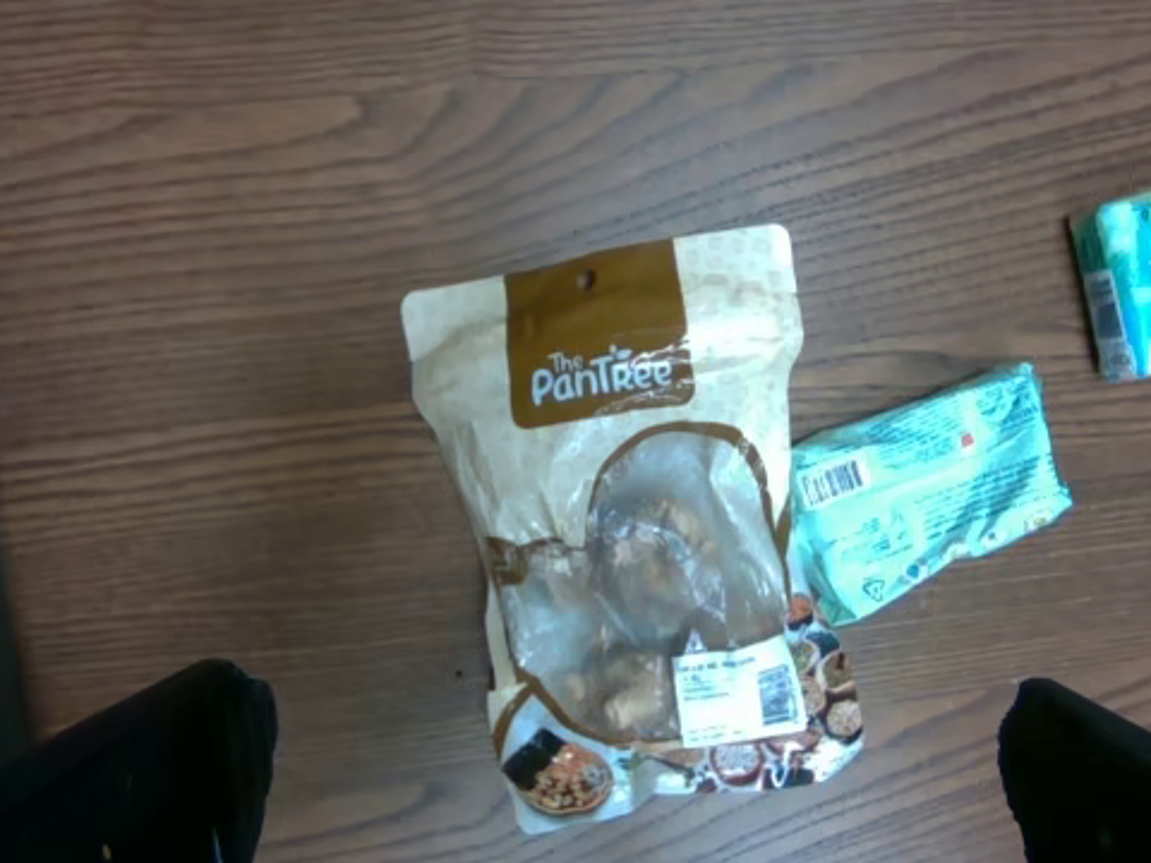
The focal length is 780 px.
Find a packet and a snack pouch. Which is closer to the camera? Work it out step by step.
Packet: pixel (926, 483), depth ≈ 32.0 cm
Snack pouch: pixel (600, 363), depth ≈ 29.0 cm
Compare the depths: 29.0 < 32.0
Answer: snack pouch
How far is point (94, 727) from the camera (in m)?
0.074
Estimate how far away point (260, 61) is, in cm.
30.3
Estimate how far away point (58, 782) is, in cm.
6.5
